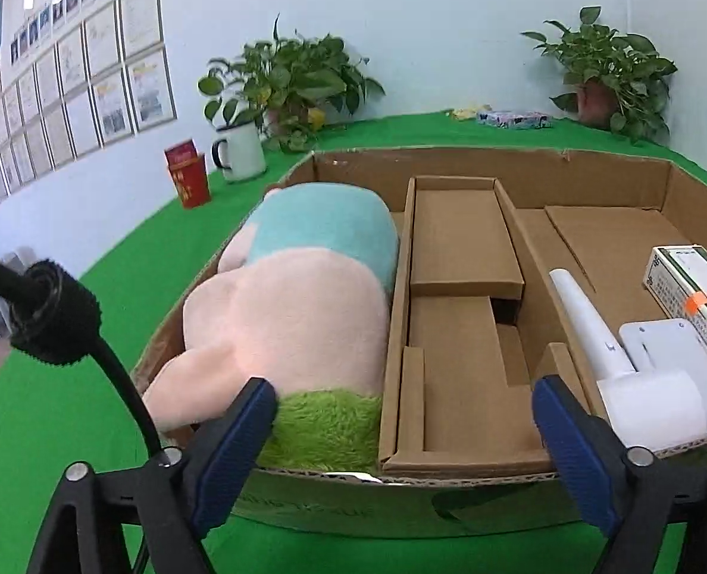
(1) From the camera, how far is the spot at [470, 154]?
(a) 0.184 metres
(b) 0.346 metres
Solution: b
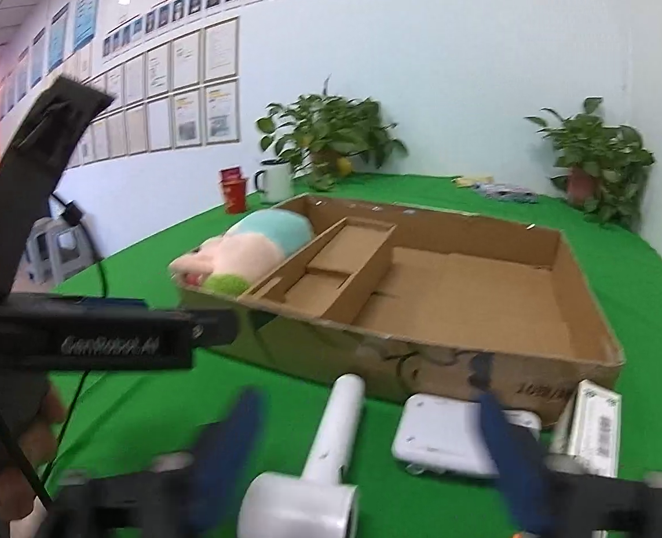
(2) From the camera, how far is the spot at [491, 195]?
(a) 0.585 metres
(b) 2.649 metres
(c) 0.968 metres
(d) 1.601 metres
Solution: c
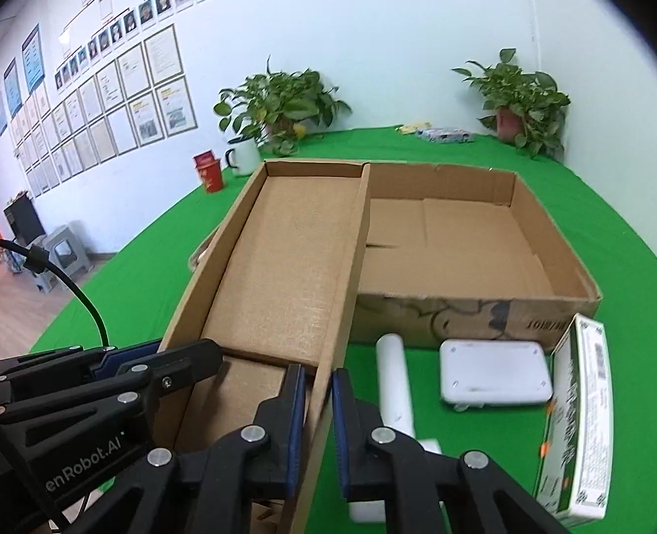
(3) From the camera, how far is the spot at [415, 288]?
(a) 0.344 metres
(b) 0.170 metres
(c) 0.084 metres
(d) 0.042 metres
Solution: a
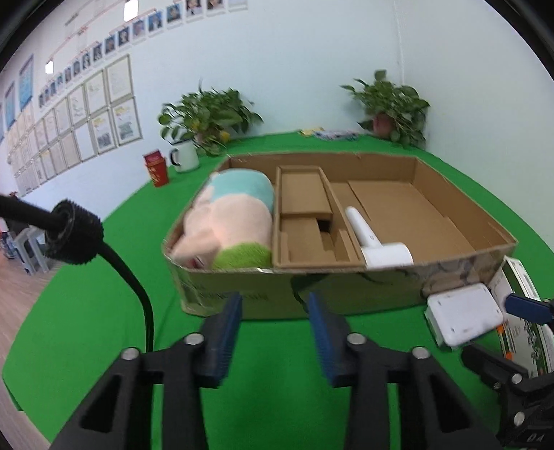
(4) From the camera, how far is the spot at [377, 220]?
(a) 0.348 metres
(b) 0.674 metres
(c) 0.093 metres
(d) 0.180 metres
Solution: a
